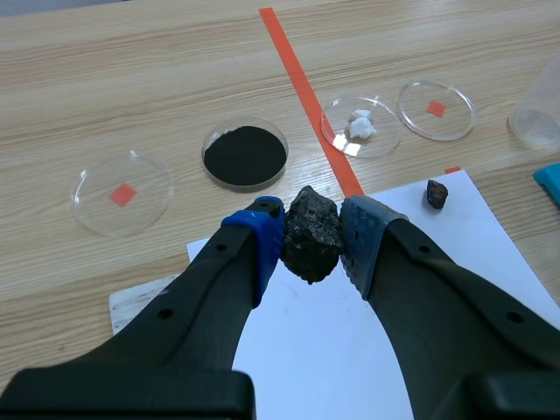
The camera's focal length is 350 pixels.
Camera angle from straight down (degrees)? About 29°
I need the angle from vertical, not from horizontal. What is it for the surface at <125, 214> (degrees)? About 89°
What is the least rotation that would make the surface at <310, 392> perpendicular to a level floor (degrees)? About 89°
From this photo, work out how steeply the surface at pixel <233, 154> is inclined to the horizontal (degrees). About 2°
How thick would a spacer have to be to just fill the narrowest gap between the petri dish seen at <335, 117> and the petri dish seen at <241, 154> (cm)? About 4cm
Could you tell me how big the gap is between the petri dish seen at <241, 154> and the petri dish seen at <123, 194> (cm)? About 3cm
